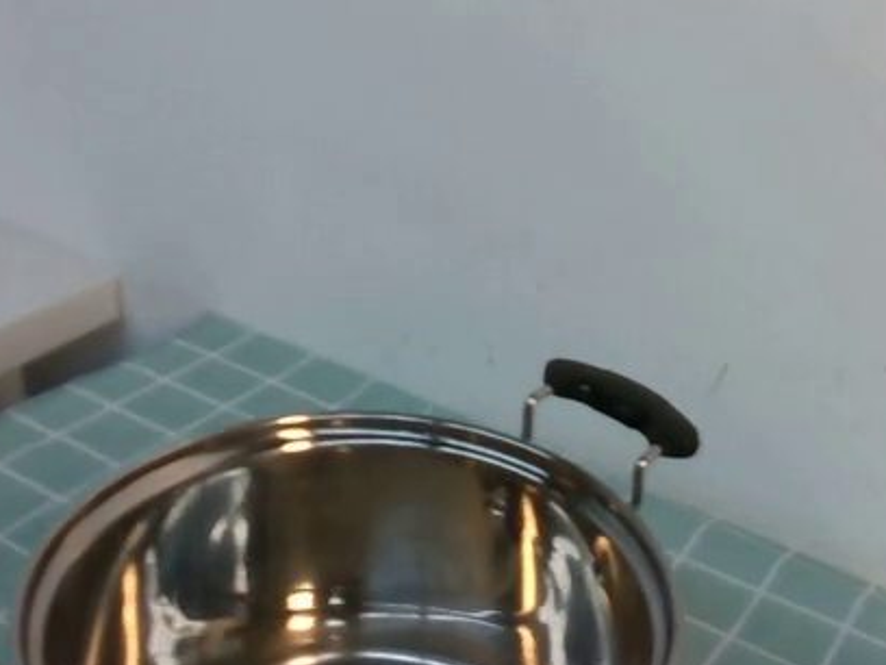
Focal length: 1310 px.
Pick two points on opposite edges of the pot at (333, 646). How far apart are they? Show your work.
True size ~ 23.2 cm
Edges: (16, 622), (676, 622)
Size in pixels = 676 - 16 = 660 px
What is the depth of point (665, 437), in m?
0.58
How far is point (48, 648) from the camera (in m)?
0.47
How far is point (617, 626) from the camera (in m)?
0.55
